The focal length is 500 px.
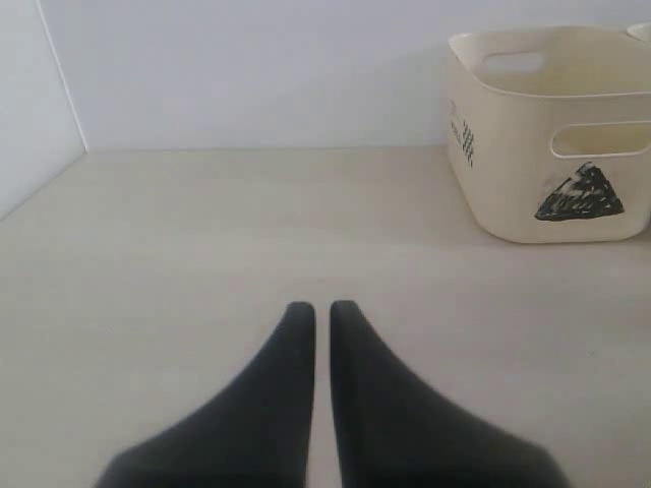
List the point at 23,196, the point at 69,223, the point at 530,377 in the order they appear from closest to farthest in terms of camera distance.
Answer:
the point at 530,377
the point at 69,223
the point at 23,196

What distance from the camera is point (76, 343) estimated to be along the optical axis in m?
0.381

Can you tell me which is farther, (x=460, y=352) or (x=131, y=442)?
(x=460, y=352)

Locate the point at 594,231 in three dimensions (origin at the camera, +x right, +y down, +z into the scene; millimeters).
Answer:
(235, 8, 437)

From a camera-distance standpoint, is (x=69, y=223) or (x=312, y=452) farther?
(x=69, y=223)

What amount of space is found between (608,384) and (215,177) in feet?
1.510

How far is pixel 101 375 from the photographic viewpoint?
351 millimetres

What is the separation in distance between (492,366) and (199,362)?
202 millimetres

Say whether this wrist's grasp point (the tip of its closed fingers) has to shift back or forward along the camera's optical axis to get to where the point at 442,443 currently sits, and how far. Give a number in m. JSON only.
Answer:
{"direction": "back", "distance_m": 0.061}

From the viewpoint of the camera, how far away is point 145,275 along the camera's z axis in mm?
450

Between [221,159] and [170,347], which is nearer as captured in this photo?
[170,347]

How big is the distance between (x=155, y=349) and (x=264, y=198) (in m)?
0.232

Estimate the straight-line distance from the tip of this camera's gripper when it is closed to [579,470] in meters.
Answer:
0.230

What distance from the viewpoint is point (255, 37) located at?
604 millimetres

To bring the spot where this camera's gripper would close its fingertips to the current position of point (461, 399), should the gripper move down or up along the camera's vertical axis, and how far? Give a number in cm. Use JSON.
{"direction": "down", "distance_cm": 8.0}

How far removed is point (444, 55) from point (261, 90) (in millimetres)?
227

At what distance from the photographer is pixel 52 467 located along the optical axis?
29.4cm

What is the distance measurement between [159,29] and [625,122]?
508 mm

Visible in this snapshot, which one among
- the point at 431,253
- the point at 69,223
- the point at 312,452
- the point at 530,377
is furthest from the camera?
the point at 69,223

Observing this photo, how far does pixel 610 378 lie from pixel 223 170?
46.9 centimetres

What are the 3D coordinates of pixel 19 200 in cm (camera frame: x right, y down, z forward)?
(-35.8, -2.5, 59.7)

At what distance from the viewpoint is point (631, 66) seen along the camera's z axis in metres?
0.495

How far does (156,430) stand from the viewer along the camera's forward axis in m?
0.311

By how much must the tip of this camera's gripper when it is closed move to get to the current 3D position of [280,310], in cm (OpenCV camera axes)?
(-3.6, 3.9, 27.9)

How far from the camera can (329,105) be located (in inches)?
25.30

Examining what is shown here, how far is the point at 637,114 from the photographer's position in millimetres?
368

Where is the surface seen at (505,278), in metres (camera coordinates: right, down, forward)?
(0.151, 0.047, 0.417)
